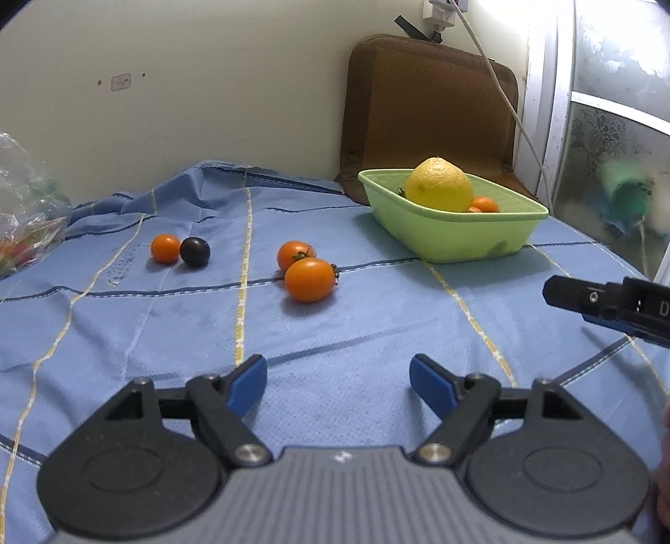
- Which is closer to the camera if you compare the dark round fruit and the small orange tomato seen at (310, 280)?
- The small orange tomato
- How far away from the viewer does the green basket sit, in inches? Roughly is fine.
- 10 inches
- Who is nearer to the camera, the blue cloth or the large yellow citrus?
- The blue cloth
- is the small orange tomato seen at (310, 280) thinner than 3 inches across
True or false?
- True
